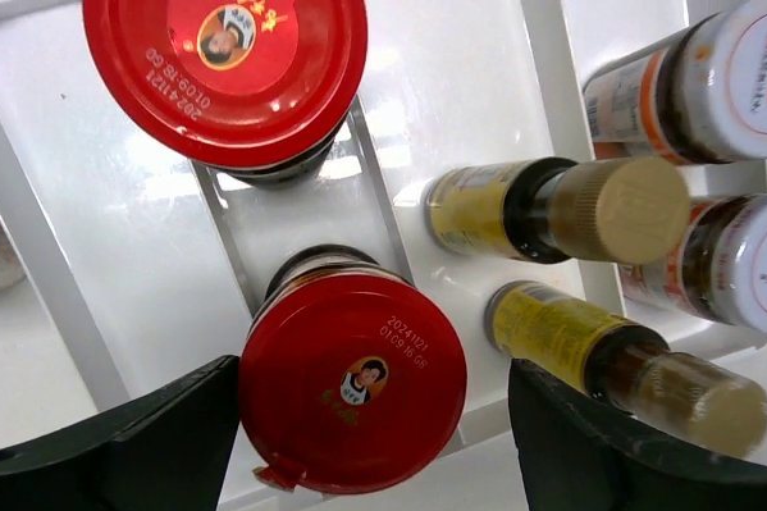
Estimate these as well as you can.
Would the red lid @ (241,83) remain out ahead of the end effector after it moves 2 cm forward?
Yep
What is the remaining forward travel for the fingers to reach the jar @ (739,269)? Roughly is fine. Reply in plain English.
The jar @ (739,269): 6 cm.
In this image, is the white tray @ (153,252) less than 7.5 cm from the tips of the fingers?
Nope
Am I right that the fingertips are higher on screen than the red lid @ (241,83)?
Nope.
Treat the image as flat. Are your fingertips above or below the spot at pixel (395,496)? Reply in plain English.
In the image, the fingertips are above the spot at pixel (395,496).
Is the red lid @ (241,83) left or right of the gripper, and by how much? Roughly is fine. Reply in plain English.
Probably 3 cm to the left.
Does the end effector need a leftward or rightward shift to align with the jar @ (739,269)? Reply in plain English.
Confirmed: right.
